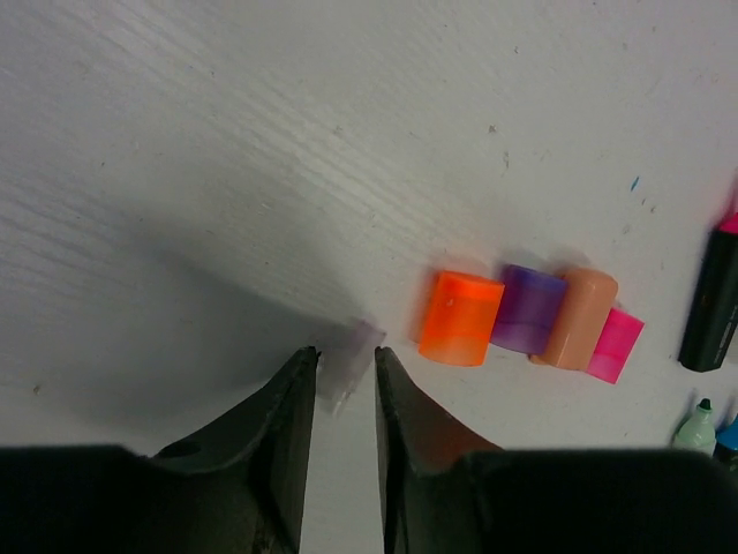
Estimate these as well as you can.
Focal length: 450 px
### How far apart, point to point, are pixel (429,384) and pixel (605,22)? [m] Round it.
I'd say 0.15 m.

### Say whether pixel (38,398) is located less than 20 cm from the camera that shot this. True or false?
True

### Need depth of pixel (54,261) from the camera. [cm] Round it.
It's about 12 cm away.

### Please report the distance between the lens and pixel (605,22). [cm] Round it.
16 cm or so.

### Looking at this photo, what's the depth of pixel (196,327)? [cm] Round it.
Estimated at 13 cm.

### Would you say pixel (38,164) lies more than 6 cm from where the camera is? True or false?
True

